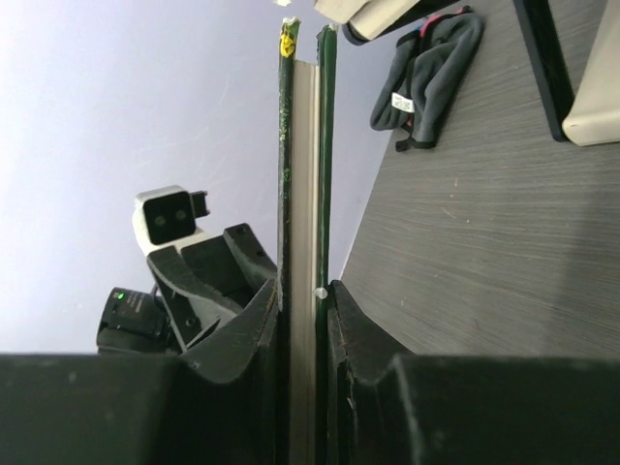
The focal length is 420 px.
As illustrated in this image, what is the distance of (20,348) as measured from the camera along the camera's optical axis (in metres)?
0.685

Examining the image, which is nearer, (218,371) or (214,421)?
(214,421)

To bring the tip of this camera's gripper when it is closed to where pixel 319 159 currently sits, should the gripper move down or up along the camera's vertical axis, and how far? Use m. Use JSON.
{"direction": "up", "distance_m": 0.040}

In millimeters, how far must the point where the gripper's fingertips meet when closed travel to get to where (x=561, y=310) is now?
269

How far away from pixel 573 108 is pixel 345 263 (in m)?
0.483

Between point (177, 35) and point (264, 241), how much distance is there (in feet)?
1.232

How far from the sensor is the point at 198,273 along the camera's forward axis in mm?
323

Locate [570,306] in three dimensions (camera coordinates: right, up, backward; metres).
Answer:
(0.201, -0.057, -0.319)

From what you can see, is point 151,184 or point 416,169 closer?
point 416,169

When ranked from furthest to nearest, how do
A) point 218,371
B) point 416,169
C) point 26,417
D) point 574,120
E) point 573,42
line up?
point 416,169
point 573,42
point 574,120
point 218,371
point 26,417

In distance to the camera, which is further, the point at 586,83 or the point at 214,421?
the point at 586,83

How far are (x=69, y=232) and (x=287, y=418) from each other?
2.277ft

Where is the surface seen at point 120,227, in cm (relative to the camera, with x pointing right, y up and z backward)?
(-31.8, 0.9, -70.3)

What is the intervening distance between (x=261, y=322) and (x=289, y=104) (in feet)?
0.190

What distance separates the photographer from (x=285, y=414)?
0.112 meters

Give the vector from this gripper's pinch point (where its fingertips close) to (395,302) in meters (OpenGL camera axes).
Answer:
(0.116, -0.073, -0.403)

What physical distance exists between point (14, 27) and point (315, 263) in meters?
0.762

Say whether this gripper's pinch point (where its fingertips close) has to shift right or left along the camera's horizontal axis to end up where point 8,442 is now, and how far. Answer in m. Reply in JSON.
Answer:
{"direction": "left", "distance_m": 0.019}

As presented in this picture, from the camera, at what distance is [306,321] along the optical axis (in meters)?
0.115

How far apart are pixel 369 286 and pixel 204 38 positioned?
49.3cm

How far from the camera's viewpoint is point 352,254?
0.742 metres

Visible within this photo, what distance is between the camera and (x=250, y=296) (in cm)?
32.2

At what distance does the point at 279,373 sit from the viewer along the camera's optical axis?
10.8cm

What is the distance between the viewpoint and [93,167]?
0.683 metres

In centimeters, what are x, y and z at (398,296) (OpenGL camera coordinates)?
(11.7, -8.6, -55.4)

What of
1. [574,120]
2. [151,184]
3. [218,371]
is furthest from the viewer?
[151,184]

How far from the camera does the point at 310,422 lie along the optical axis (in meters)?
0.113
